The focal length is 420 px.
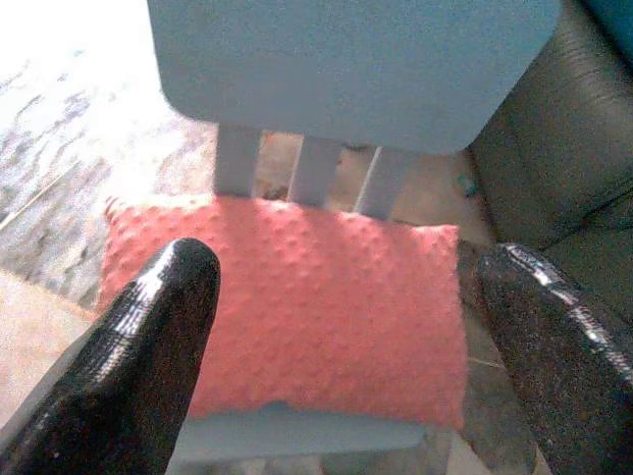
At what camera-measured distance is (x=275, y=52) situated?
0.371 metres

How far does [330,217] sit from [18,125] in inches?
32.09

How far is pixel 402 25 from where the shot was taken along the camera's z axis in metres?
0.367

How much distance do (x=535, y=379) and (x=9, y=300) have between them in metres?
0.873

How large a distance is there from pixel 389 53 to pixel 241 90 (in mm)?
144

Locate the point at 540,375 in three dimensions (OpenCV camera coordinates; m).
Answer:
(0.042, 0.026, 0.077)

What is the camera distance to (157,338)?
0.067 m

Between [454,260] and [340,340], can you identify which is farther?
[454,260]

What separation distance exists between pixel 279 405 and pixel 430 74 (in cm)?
37.5

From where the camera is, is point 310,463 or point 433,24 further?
point 310,463

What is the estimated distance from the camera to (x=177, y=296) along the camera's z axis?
0.075 meters

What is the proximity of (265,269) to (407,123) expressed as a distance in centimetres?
21.7

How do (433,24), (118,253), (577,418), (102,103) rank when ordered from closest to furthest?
(577,418), (433,24), (118,253), (102,103)

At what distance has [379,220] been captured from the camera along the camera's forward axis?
1.708 ft

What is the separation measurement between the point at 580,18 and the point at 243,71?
2.779ft

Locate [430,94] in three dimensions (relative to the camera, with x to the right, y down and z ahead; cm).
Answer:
(11.7, -14.6, 42.1)

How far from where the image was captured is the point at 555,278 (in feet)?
0.258

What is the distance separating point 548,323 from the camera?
74mm

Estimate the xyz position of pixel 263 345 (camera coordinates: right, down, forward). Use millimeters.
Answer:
(-51, 104, 406)

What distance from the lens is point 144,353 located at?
0.063 meters

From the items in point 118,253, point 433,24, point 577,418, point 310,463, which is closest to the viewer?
point 577,418

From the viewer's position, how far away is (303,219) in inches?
18.95
